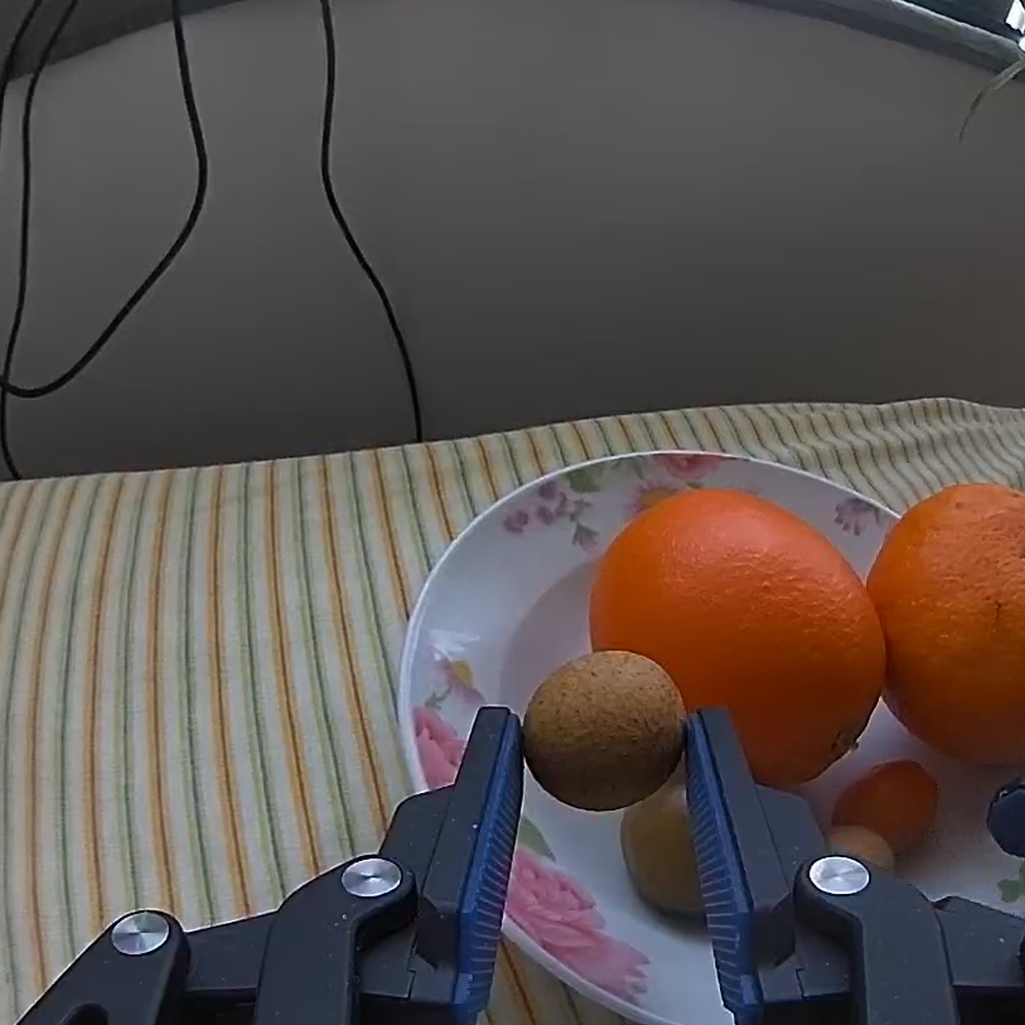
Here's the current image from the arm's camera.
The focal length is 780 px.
- Quick check: width of the round brown fruit in meters?
- About 0.024 metres
- which is nearer, the round brown fruit or the white flowered plate
- The round brown fruit
- Kindly provide the distance between the round brown fruit at (604, 728) and the white flowered plate at (482, 627). [meters]
- About 0.087 metres
